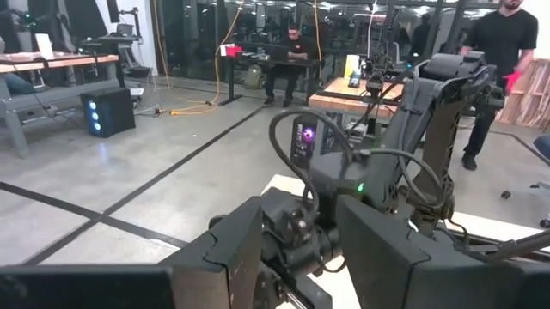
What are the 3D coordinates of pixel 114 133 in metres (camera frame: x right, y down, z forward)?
(-1.902, -0.278, 3.247)

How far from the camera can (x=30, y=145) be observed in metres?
2.897

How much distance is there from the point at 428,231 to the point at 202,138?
2968 mm

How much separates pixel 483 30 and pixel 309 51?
2.114 m

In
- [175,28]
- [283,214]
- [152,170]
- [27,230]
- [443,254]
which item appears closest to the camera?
[443,254]

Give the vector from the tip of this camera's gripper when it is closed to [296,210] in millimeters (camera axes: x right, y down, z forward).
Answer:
(9, 33, 162)

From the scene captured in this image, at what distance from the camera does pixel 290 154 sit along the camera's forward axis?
8.778ft

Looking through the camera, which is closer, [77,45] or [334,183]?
[334,183]

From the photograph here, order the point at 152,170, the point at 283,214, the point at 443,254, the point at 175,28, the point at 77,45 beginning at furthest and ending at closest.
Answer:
the point at 175,28
the point at 77,45
the point at 152,170
the point at 283,214
the point at 443,254

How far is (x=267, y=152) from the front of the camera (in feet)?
9.921

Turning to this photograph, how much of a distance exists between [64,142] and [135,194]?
58.69 inches

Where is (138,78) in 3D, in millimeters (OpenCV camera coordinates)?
(-2404, -1371, 4820)

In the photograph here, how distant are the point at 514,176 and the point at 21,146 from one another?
486.6cm

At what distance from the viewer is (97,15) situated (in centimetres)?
361.6

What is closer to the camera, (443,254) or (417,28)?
(443,254)

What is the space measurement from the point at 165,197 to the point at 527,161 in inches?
150.65

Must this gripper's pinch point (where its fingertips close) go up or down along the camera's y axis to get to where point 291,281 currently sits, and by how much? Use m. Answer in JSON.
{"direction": "down", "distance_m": 0.104}

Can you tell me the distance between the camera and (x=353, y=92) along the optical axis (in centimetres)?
204.3

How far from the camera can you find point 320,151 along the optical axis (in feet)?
6.661

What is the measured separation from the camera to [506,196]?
94.92 inches

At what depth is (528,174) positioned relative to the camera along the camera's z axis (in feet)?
9.293

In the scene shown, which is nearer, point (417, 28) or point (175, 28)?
point (417, 28)

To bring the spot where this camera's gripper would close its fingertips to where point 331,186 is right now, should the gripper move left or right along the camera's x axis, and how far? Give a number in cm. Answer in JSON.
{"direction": "right", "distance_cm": 4.8}

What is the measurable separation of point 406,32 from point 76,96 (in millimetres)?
4380

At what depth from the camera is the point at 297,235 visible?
28.4cm

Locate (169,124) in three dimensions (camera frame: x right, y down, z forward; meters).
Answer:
(-1.400, -0.422, 3.634)

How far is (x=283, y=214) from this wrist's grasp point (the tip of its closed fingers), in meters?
0.168
